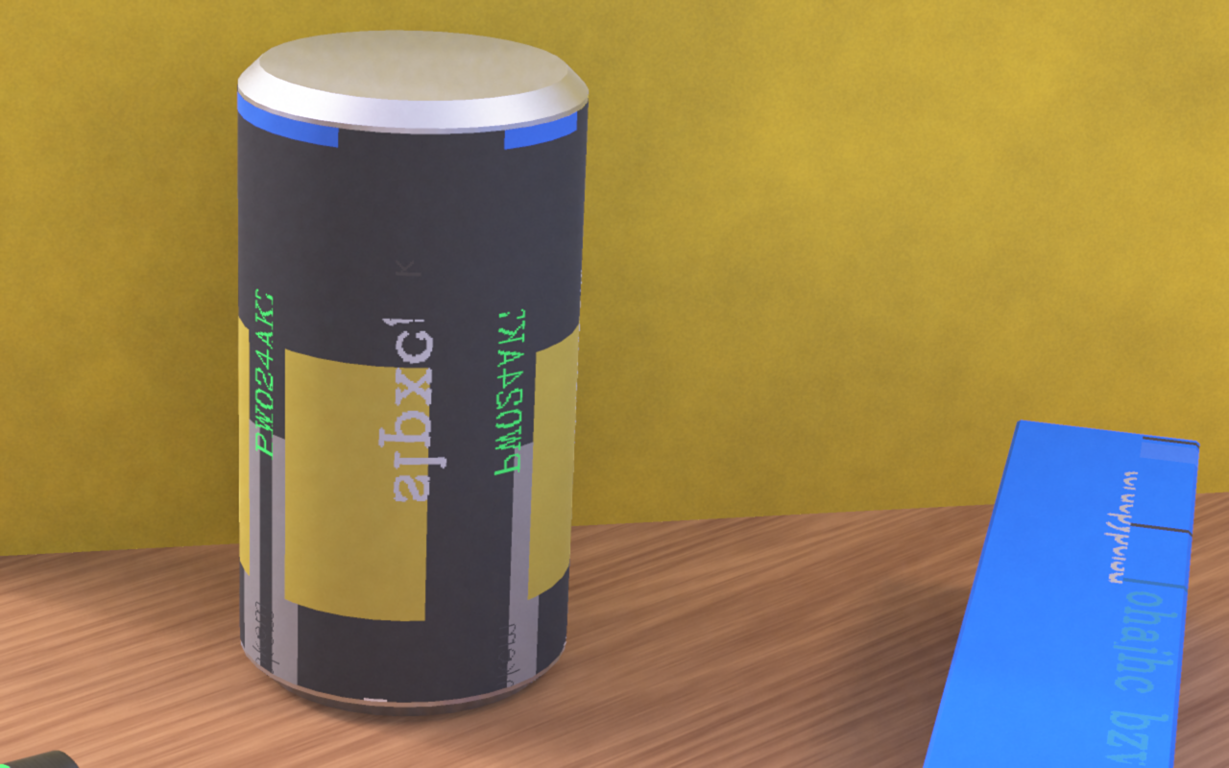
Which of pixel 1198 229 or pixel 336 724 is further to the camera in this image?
pixel 1198 229

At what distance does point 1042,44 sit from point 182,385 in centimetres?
20.4

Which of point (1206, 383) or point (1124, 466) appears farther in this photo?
point (1206, 383)

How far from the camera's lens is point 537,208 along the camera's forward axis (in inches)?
19.35

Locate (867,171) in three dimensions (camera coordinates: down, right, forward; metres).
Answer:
(-0.047, 0.056, 0.599)

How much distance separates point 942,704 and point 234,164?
20.7 centimetres

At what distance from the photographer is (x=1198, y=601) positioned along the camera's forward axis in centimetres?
58.7

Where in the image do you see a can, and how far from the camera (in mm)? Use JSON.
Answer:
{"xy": [407, 365], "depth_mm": 490}

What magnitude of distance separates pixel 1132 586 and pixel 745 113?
15.1cm

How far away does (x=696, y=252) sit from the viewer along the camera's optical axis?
59.6 cm

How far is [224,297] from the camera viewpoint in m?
0.574

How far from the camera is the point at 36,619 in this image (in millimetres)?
553

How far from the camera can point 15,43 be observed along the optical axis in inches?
21.49

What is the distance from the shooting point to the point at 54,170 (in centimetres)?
55.6

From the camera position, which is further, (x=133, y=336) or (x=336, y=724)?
(x=133, y=336)

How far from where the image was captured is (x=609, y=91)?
1.898 feet

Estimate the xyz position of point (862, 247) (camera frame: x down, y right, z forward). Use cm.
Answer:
(-3.1, 5.6, 60.5)

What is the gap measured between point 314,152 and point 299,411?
1.99 inches
